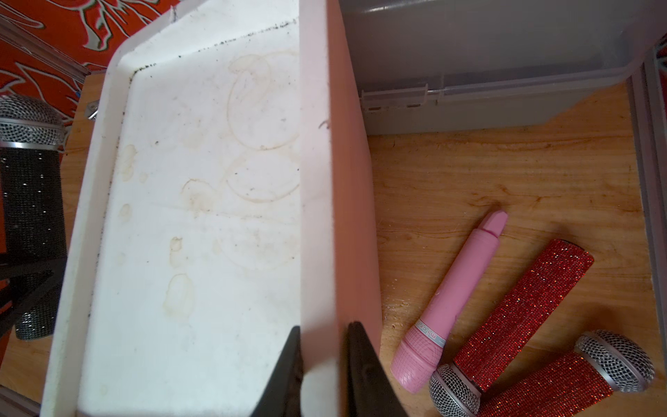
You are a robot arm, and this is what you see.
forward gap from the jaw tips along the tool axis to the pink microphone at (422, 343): 11.9 cm.
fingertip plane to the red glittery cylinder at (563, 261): 14.6 cm.
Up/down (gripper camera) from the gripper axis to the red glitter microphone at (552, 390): Down.
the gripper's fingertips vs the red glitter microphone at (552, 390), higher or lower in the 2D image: Higher.
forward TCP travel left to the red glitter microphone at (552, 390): 7.9 cm.
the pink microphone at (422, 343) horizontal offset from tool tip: Right: 11.1 cm.
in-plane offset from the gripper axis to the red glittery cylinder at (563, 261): Right: 26.2 cm, down: 8.3 cm.
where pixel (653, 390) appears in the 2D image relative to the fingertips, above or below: Below.
